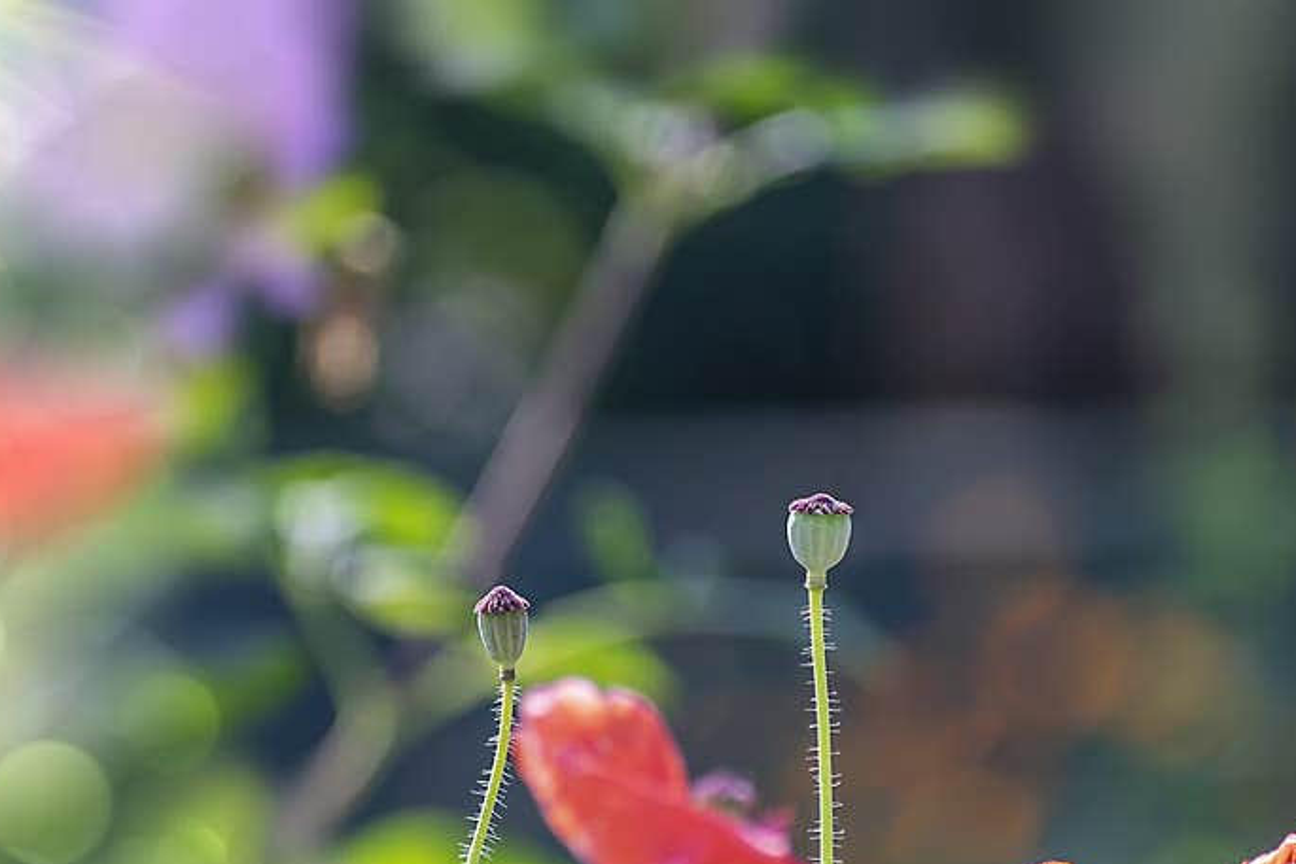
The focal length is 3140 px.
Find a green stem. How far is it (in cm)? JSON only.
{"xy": [825, 819], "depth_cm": 45.0}
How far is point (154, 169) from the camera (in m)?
0.816
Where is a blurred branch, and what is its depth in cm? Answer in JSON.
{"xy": [596, 324], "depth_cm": 86.6}
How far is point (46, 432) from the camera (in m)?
0.882
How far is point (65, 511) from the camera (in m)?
0.875
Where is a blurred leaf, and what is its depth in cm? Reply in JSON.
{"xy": [434, 861], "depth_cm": 73.4}
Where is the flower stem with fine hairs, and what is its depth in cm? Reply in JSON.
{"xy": [820, 554], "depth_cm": 45.1}
